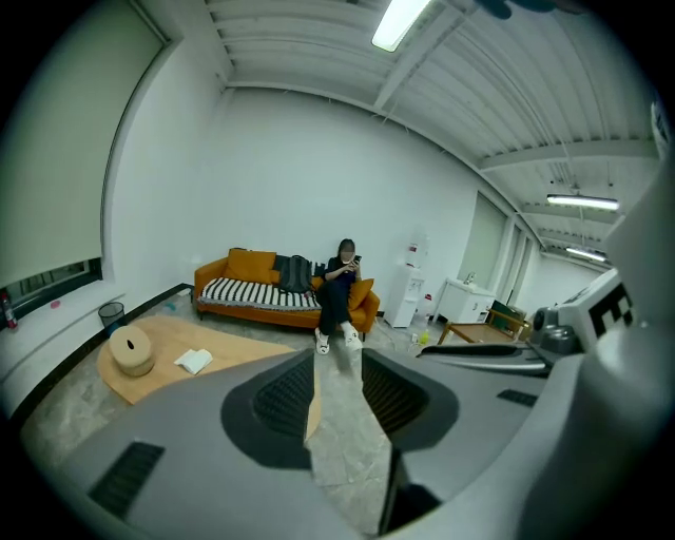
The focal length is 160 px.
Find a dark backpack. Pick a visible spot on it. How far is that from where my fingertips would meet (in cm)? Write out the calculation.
Where the fingertips would meet: at (348, 344), depth ≈ 11.0 cm
Dark backpack: at (296, 270), depth ≈ 167.9 cm
Ahead = object depth − fingertip depth = 167.9 − 11.0 = 156.9 cm
Right of the fingertips ≈ -45.1 cm
Down from the fingertips ≈ -7.0 cm
Distance = √(ahead² + right² + down²) = √(156.9² + (-45.1)² + (-7.0)²) = 163.4 cm
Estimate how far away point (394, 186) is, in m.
1.826
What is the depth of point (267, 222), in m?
1.661
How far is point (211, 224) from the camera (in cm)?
152.0
